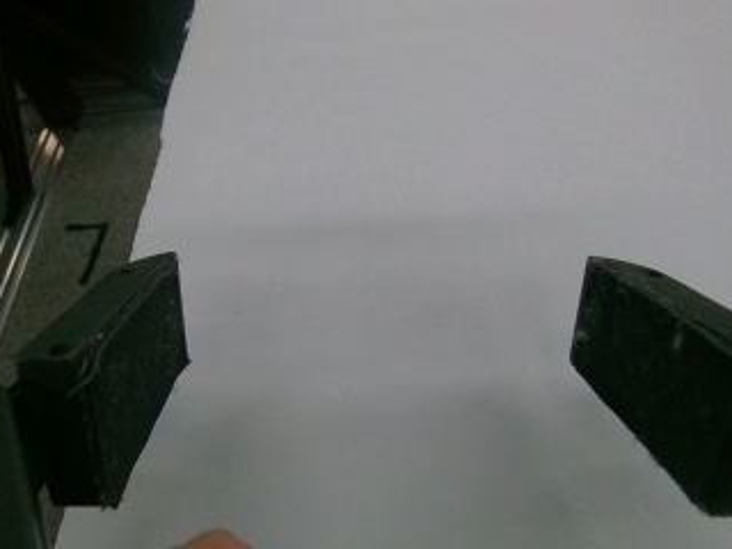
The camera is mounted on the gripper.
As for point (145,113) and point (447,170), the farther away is point (145,113).
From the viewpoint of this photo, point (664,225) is 166 mm away.
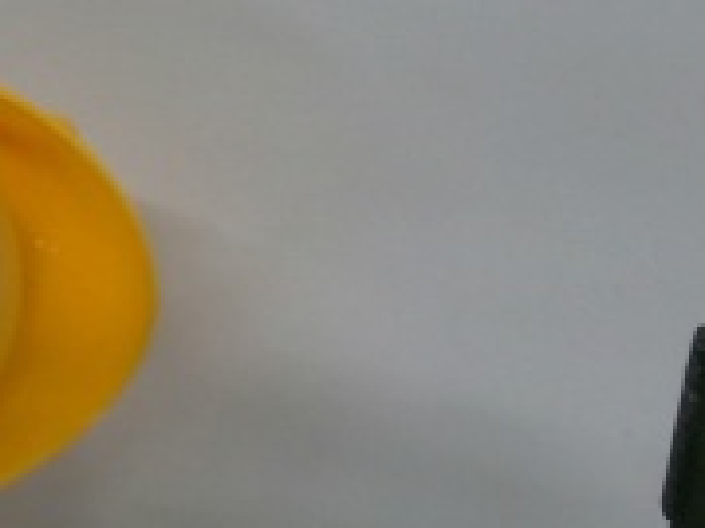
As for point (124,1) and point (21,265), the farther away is point (124,1).
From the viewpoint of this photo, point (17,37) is 176 mm away.
